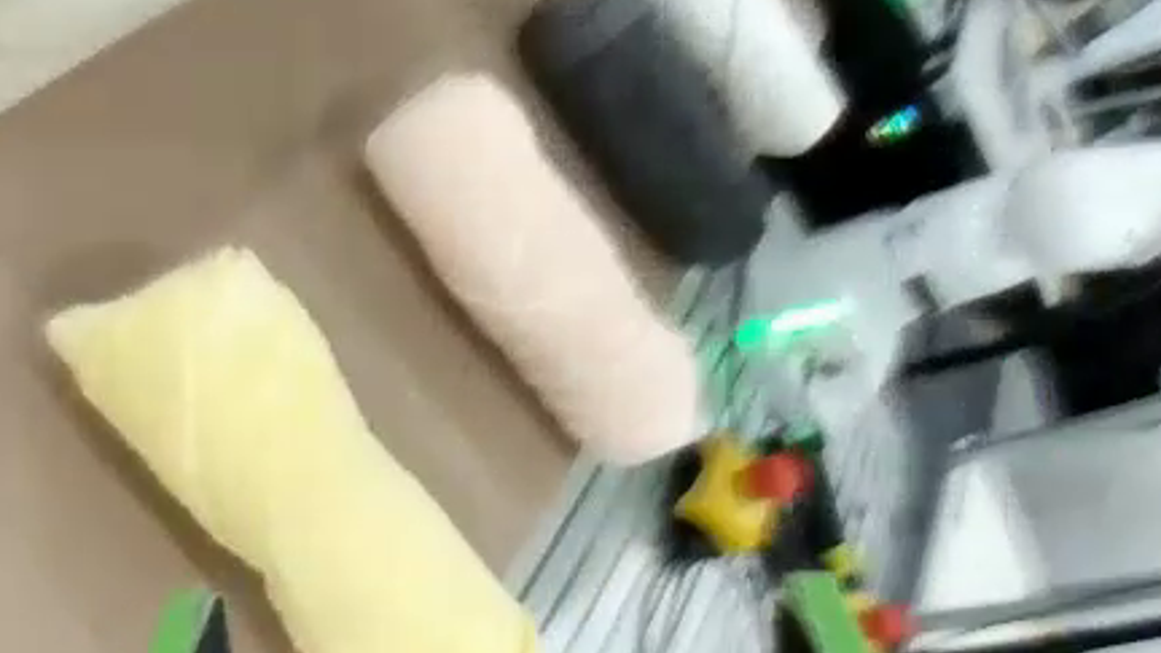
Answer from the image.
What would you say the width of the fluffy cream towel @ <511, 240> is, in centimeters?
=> 7.7 cm
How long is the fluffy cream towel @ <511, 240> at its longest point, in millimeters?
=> 217 mm
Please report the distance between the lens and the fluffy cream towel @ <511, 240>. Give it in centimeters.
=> 45.0 cm
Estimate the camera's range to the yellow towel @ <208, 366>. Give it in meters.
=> 0.318 m
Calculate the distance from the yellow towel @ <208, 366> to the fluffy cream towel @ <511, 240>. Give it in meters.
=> 0.177 m
